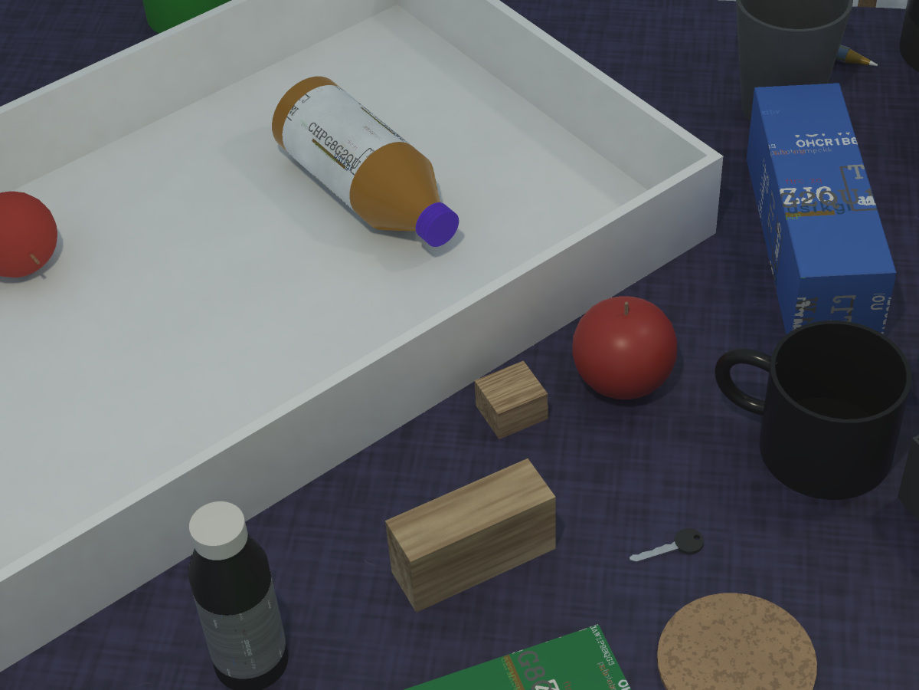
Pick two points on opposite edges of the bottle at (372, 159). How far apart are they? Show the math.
Physical size ≈ 6.4 cm
Opposite edges: (340, 199), (395, 132)
Apparent size = sqrt((395 - 340)^2 + (199 - 132)^2) = 87 px
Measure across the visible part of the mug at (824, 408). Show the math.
Physical size ≈ 11.3 cm
Opposite edges: (797, 328), (855, 496)
Apparent size = sqrt((855 - 797)^2 + (496 - 328)^2) = 178 px
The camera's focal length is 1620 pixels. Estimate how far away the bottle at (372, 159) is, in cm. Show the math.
Distance from the camera = focal length * physical size / apparent size = 1620 * 6.4 / 87 = 119.2 cm
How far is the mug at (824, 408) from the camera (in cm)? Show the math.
Distance from the camera = focal length * physical size / apparent size = 1620 * 11.3 / 178 = 102.8 cm
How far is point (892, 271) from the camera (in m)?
1.076
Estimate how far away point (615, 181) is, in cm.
125.3
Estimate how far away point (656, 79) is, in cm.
134.2
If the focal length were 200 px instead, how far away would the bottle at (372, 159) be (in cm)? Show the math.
Distance from the camera = focal length * physical size / apparent size = 200 * 6.4 / 87 = 14.7 cm
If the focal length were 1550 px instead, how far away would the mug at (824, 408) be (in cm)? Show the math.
Distance from the camera = focal length * physical size / apparent size = 1550 * 11.3 / 178 = 98.4 cm
